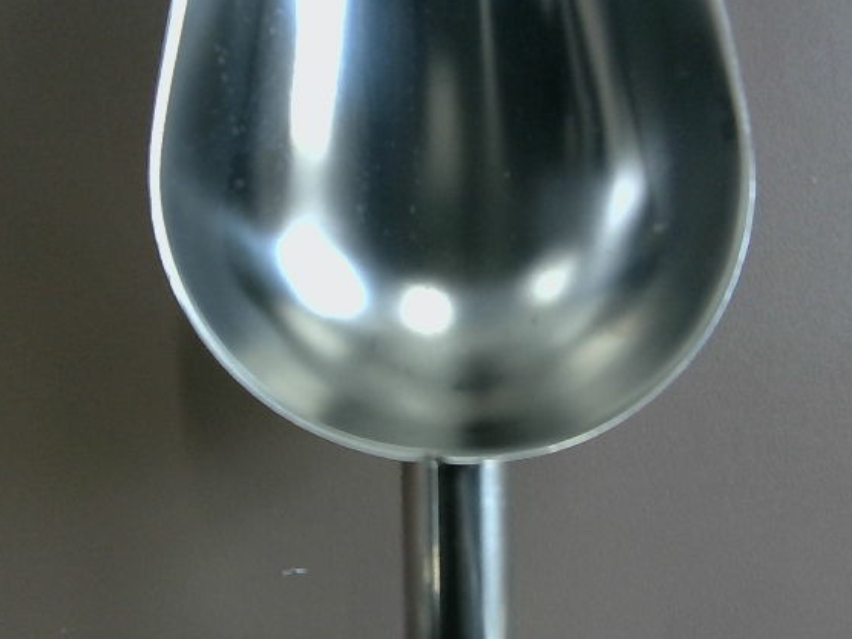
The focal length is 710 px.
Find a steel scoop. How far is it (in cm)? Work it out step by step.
Position in the image: (451, 167)
Opposite edges: (186, 309), (722, 309)
Size in the image = 722 − 186 = 536 px
True size ≈ 9.6 cm
Depth = focal length × true size ÷ size in the image = 710 × 9.6 ÷ 536 = 12.7 cm
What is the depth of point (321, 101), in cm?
13.2
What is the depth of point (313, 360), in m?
0.13
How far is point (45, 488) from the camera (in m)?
0.17
